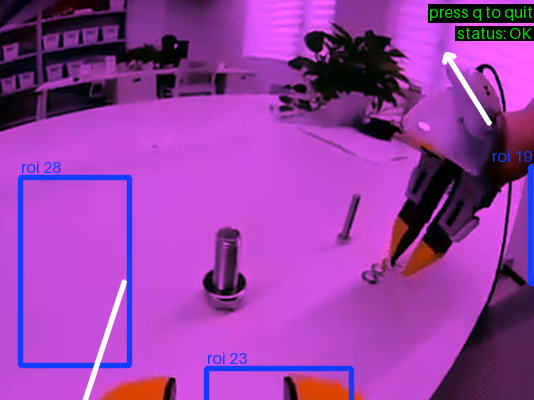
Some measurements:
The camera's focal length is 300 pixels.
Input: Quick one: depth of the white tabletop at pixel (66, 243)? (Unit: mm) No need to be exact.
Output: 272
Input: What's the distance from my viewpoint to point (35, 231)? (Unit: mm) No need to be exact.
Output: 282
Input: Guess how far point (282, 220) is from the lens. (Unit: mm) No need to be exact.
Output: 370
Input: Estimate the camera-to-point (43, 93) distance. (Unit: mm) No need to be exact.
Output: 2280
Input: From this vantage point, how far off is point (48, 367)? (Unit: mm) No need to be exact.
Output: 147
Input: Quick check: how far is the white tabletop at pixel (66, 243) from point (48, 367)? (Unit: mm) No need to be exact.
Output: 160
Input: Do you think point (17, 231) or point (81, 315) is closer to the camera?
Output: point (81, 315)
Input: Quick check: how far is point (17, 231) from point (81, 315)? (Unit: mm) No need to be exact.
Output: 189
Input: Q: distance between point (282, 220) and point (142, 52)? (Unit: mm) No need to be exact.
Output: 3367
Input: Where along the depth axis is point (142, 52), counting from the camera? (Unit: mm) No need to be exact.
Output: 2891
